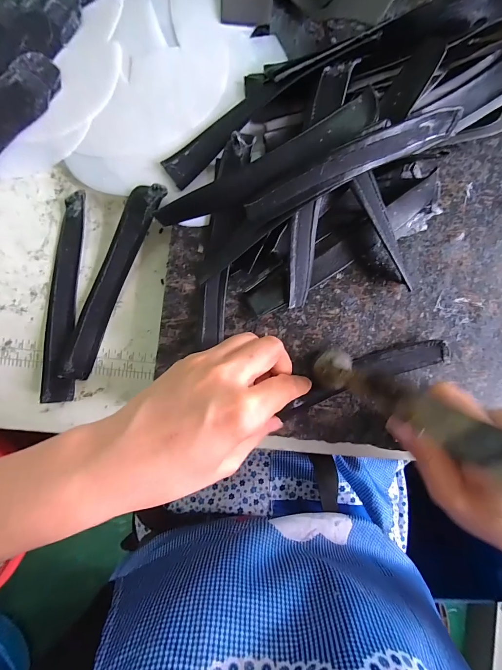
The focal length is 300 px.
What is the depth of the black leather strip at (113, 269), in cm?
23.4
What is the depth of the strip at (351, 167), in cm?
20.5
